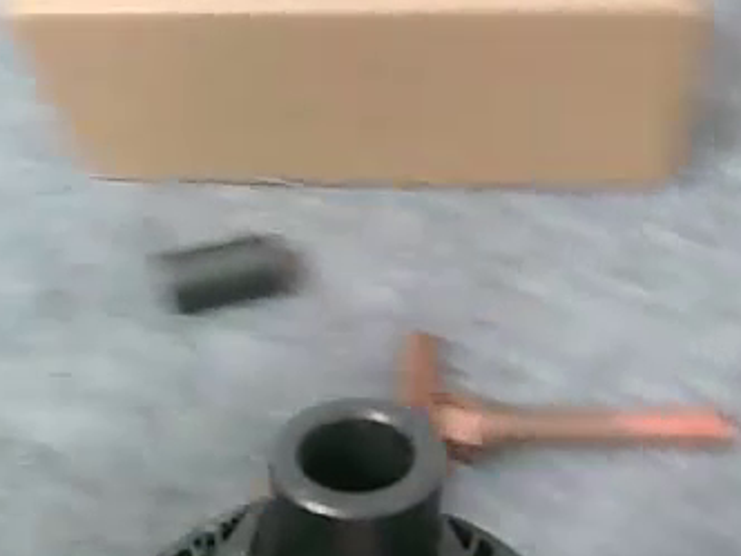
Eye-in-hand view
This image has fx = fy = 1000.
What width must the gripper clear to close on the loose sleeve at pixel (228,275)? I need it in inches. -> 0.8 in
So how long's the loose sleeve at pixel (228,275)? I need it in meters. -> 0.038 m
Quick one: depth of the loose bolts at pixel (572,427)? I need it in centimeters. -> 25.7 cm
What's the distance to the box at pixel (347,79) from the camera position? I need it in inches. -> 11.0 in
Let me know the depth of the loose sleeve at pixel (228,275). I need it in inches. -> 11.3 in
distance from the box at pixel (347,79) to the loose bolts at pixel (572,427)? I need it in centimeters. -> 11.4 cm
